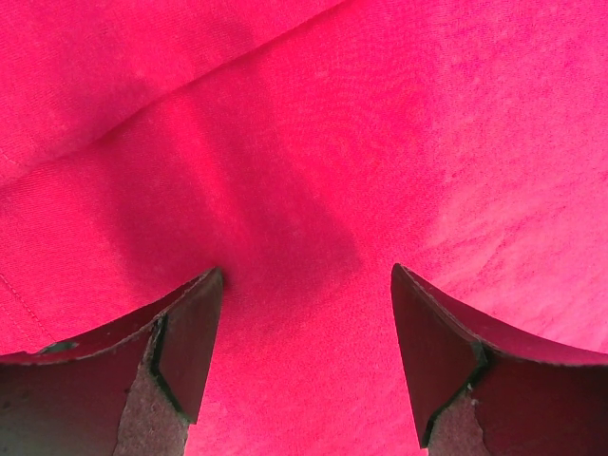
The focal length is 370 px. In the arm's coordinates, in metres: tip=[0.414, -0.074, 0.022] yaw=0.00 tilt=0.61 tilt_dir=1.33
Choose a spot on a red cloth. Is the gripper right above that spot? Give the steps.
Red cloth: at (296, 146)
Where the gripper would land: (301, 267)
Error right in the picture ≈ -0.002 m
Error up in the picture ≈ 0.051 m
Picture right, in the arm's axes = (cos(yaw), sin(yaw)) = (cos(0.00), sin(0.00)) = (1.000, 0.000)
Picture up, in the arm's axes = (-sin(yaw), cos(yaw)) = (0.000, 1.000)
Move = error right × picture right + error up × picture up = -0.002 × (1.000, 0.000) + 0.051 × (0.000, 1.000) = (-0.002, 0.051) m
New position = tip + move = (0.414, -0.074) + (-0.002, 0.051) = (0.412, -0.023) m
Length of the move = √((-0.002)² + 0.051²) = 0.051 m
Lined up (within 0.02 m)? 0.051 ≥ 0.02, so no
